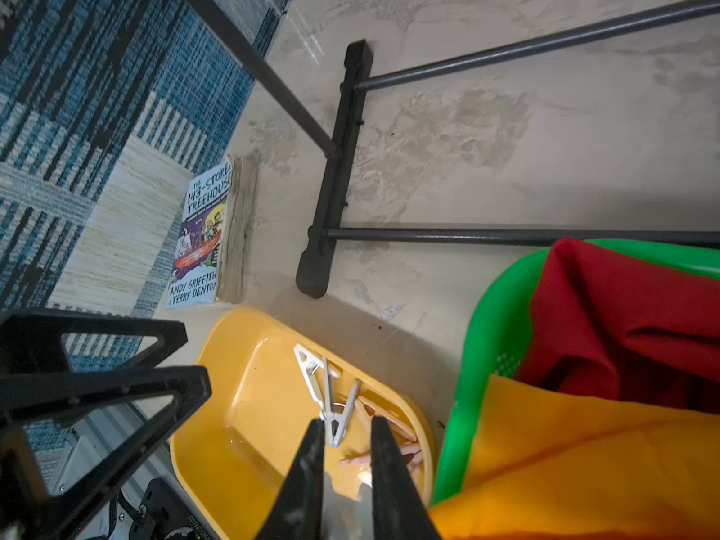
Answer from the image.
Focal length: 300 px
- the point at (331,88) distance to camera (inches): 17
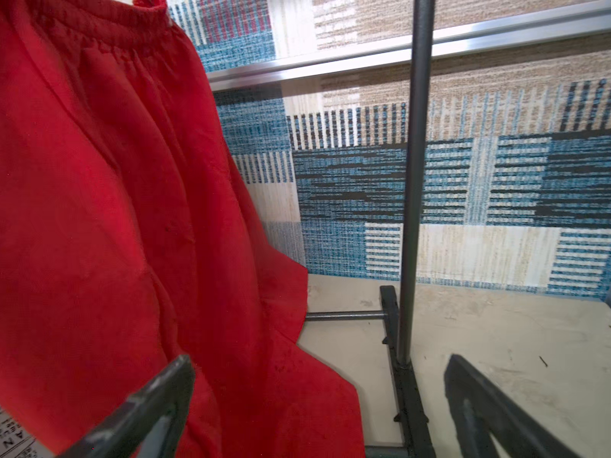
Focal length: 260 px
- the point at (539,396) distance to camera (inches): 11
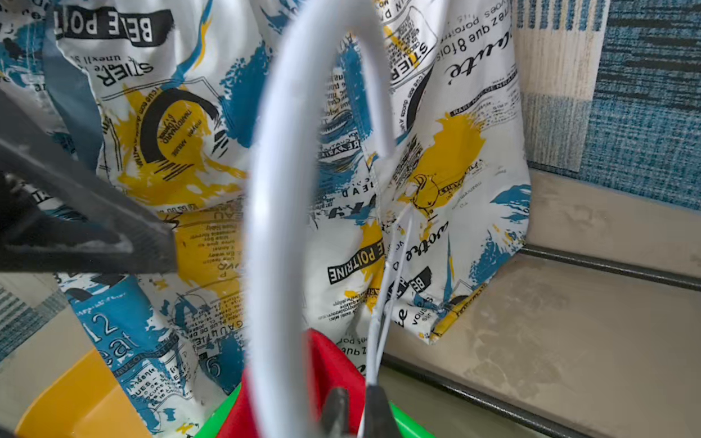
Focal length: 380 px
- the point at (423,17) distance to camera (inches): 13
